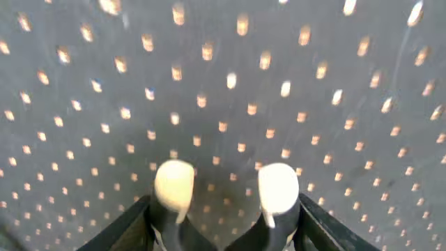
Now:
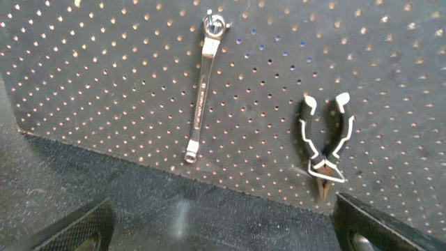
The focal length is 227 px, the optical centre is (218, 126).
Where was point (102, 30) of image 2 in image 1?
out of view
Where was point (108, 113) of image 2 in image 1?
out of view
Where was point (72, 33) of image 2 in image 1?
out of view
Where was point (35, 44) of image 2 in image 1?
out of view
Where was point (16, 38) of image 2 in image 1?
out of view
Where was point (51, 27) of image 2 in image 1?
out of view
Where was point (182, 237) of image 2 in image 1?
out of view
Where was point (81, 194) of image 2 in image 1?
out of view
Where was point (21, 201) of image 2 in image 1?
out of view
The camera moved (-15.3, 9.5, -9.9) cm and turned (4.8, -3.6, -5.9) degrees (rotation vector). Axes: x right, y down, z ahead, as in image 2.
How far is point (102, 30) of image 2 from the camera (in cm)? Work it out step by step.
Match in image 1: out of view, so can't triangulate
Depth by eye ≈ 25.6 cm
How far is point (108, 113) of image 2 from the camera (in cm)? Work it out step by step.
Match in image 1: out of view, so can't triangulate
Depth by eye ≈ 31.7 cm
